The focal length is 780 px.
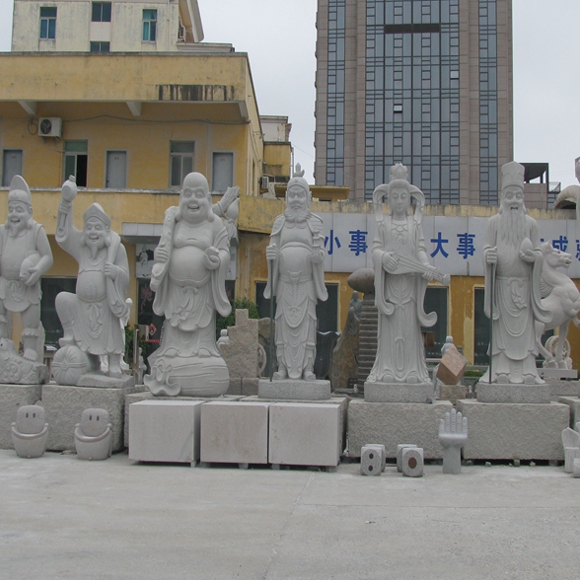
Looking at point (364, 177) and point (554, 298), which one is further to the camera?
point (364, 177)

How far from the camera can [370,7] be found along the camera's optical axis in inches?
1678

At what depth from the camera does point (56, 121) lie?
19362 mm

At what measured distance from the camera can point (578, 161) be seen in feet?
24.4

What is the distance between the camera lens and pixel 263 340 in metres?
12.9

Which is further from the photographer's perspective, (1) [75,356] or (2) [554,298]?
(2) [554,298]

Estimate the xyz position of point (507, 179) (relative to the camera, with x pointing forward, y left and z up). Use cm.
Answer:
(799, -223, 114)

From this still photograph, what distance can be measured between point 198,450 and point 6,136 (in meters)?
15.0

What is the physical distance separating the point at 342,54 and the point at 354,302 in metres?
31.8

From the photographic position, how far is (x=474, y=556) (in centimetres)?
445

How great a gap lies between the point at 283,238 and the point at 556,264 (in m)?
5.24

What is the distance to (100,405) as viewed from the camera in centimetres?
794

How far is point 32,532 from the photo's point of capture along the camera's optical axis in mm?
4858

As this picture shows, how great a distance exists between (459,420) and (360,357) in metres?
5.03

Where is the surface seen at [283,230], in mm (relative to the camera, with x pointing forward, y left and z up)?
(8089, 66, 616)

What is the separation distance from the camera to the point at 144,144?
1985 centimetres

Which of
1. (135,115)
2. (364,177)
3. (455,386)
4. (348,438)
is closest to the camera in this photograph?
(348,438)

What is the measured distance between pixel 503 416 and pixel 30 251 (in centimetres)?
524

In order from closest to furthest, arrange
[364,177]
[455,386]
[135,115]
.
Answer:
[455,386], [135,115], [364,177]

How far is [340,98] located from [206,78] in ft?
82.4

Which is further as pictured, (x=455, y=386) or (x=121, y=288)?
(x=455, y=386)

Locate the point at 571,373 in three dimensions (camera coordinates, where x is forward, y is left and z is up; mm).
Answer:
(11284, -4052, -1199)

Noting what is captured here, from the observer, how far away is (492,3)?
137 ft
